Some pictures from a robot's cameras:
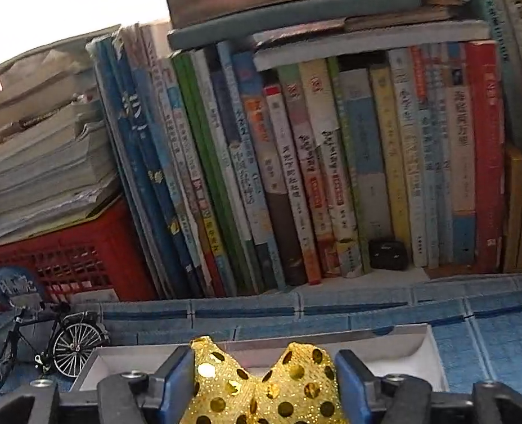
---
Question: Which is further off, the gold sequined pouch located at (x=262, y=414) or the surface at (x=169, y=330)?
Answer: The surface at (x=169, y=330)

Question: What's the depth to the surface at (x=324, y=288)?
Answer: 42.3 centimeters

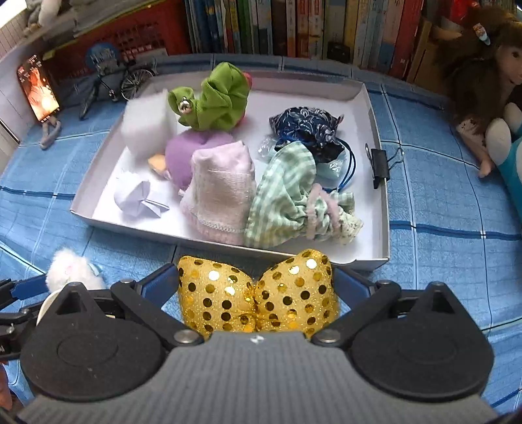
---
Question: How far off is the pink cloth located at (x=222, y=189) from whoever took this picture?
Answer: 16.2 centimeters

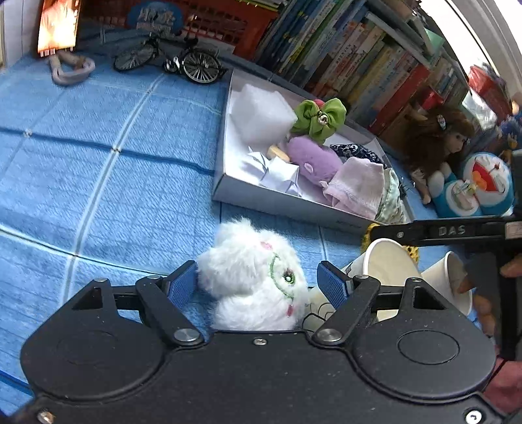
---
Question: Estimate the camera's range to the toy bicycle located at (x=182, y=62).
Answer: 31.3 centimeters

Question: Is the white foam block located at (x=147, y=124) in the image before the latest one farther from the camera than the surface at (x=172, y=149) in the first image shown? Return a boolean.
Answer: False

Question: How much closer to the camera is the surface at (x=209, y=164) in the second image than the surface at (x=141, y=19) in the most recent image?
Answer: 13.0 centimeters

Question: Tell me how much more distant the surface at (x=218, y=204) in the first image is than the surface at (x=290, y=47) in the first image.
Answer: 7.7 centimeters

